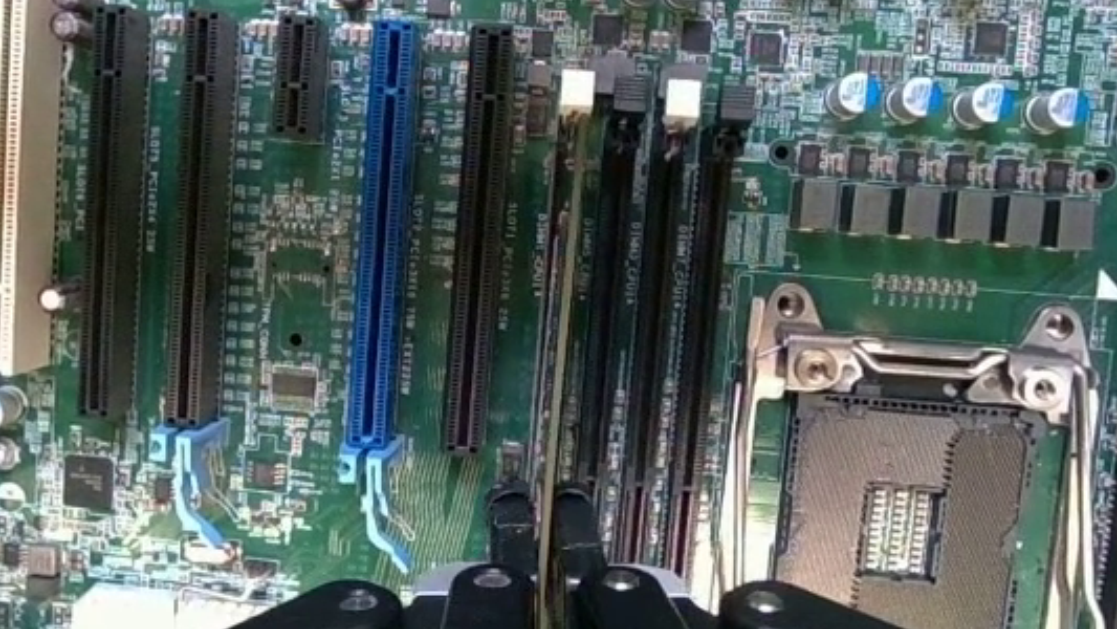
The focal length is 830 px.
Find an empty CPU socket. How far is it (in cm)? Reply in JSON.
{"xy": [904, 504], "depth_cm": 17.6}
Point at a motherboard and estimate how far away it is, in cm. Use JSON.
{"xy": [309, 296], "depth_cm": 18.5}
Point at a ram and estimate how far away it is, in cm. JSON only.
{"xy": [548, 378], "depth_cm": 18.1}
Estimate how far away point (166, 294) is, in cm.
18.7
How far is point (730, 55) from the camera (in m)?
0.18
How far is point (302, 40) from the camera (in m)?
0.17
